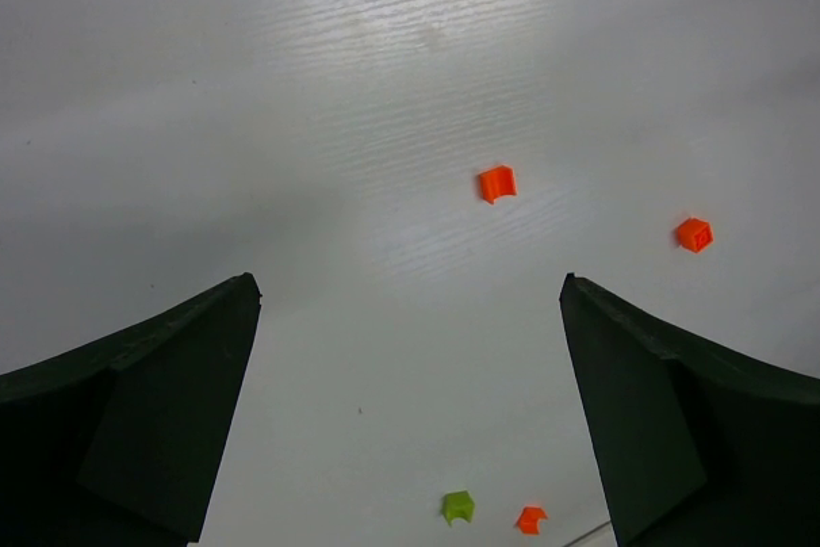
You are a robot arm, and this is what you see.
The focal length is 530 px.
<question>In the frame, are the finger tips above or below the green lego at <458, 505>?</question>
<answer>above</answer>
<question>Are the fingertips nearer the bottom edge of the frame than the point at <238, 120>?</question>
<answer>yes</answer>
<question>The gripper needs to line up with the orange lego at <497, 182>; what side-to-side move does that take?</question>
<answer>right: 4.3 centimetres</answer>
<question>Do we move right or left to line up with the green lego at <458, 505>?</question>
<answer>right</answer>
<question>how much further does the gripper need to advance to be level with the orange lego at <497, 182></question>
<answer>11.9 centimetres</answer>
